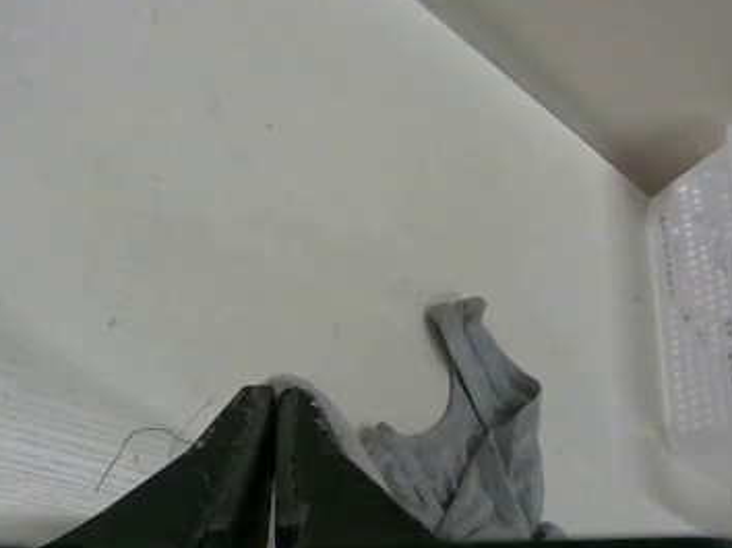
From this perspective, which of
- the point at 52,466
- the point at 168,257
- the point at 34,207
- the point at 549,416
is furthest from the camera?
the point at 549,416

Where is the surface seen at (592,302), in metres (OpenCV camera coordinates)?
(0.196, 0.026, 0.719)

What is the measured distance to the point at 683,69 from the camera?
2.456 feet

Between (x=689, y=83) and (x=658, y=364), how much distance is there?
0.848 feet

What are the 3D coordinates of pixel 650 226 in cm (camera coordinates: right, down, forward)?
(28.5, -4.7, 84.1)

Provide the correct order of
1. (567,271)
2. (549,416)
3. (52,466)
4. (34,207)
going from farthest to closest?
(567,271), (549,416), (34,207), (52,466)

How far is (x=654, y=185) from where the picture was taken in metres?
0.863

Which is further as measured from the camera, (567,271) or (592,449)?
(567,271)

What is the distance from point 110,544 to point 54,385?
11.56 inches

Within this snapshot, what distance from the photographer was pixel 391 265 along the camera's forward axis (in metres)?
0.536

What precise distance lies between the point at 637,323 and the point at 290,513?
0.733m

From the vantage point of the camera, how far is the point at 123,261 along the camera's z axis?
389 mm

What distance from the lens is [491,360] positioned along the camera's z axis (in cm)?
58.1

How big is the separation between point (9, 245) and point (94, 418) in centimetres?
8.7

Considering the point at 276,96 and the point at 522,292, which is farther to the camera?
the point at 522,292

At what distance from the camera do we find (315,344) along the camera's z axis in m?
0.465

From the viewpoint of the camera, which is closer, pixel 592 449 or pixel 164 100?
pixel 164 100

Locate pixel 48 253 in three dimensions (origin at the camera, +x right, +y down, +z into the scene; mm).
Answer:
(-146, -10, 362)

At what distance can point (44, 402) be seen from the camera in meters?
0.339

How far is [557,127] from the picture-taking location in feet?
2.529

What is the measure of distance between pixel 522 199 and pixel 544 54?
0.490 ft

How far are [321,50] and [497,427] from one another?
11.15 inches

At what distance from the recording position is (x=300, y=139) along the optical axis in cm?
50.8
